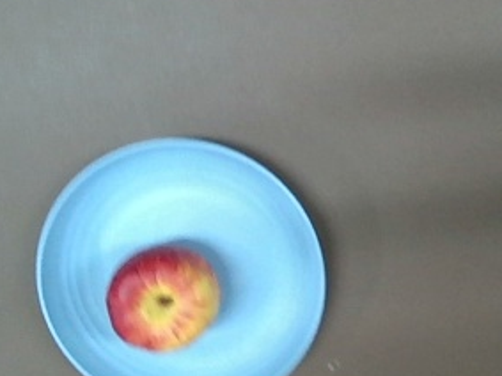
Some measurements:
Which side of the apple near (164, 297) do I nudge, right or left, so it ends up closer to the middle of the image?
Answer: Left.
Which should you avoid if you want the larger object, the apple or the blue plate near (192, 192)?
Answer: The apple.
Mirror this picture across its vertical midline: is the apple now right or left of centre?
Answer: Right.
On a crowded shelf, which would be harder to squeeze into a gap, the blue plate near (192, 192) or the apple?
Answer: The blue plate.
